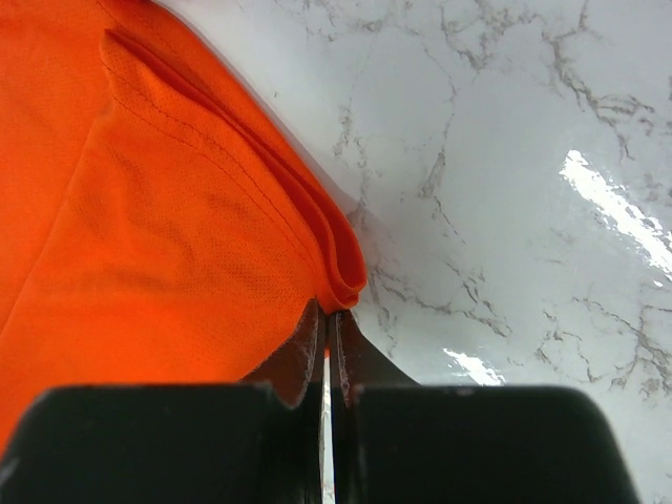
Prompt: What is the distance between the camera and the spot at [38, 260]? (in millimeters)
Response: 215 millimeters

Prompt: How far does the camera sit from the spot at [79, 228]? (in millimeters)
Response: 195 millimeters

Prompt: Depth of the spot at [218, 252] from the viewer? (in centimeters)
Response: 16.9 centimeters

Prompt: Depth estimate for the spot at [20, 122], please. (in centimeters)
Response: 19.7 centimeters

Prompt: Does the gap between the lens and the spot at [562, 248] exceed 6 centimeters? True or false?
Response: True

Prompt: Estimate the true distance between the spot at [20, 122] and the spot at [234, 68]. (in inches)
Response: 5.0 inches

